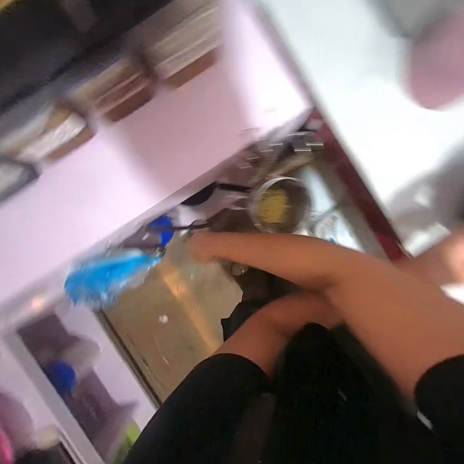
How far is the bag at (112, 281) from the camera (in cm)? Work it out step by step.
Opposite edges: (73, 303), (149, 252)
Physical size ≈ 24.8 cm
Size in the image = √((149 - 73)² + (303 - 252)²) = 92 px
Focal length ≈ 210 px
Depth = focal length · physical size / size in the image = 210 · 24.8 / 92 = 56.6 cm
